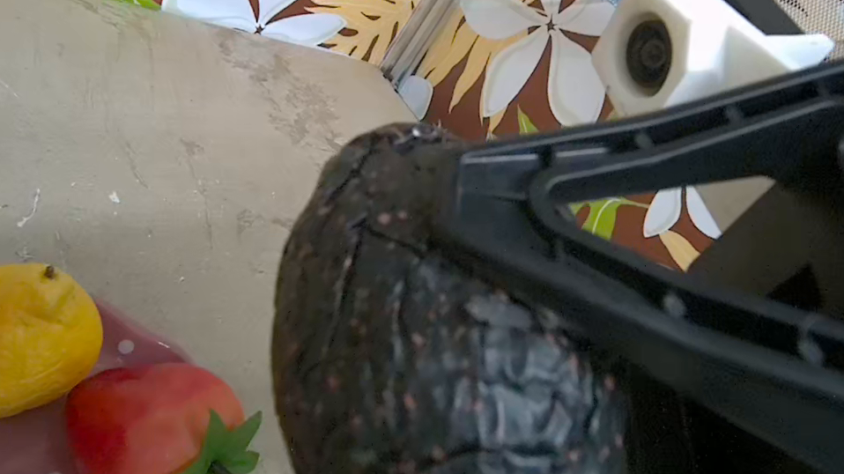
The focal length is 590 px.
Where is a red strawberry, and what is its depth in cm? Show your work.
Pixel: (159, 430)
Opposite edges: (68, 437), (256, 460)
Apparent span = √((256 - 68)² + (460 - 437)²) = 189 px
Real span ≈ 7.3 cm
Distance = focal length × real span / apparent span = 590 × 7.3 / 189 = 22.8 cm
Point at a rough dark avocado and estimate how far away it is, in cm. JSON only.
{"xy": [454, 422], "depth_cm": 7.1}
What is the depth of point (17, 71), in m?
0.394
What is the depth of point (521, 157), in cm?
8.4
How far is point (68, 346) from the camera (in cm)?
23.7
